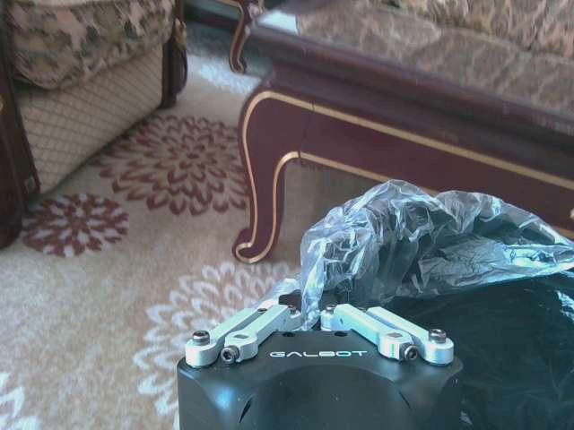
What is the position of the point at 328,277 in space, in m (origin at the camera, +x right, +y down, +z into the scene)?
(0.024, 0.034, 0.207)

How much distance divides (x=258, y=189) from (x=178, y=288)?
10.43 inches

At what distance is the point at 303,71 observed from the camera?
541mm

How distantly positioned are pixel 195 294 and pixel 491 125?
2.013 ft

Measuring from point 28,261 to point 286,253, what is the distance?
0.542 meters

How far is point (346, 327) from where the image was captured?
0.173 metres

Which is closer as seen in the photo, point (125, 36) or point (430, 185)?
point (430, 185)

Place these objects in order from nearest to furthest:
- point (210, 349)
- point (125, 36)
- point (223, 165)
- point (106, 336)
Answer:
point (210, 349)
point (106, 336)
point (125, 36)
point (223, 165)

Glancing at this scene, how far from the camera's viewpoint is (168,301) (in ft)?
2.284

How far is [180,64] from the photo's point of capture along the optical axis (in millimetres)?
1236

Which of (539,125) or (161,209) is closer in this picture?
(539,125)

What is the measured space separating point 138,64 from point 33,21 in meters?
0.429

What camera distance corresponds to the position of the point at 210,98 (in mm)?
1474

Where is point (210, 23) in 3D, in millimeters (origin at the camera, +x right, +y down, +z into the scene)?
(-511, -1298, 2316)

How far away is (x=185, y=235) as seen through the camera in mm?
847

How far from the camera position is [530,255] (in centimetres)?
23.8

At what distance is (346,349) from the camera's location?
145 mm

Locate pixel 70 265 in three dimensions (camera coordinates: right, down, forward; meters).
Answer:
(-0.437, 0.092, 0.705)

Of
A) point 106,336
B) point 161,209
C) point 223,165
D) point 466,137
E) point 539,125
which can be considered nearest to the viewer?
point 539,125

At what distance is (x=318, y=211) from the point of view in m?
1.046

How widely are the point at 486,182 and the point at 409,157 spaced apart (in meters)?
0.142

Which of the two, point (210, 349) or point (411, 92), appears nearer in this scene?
point (210, 349)

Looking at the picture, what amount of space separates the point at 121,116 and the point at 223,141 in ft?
1.120
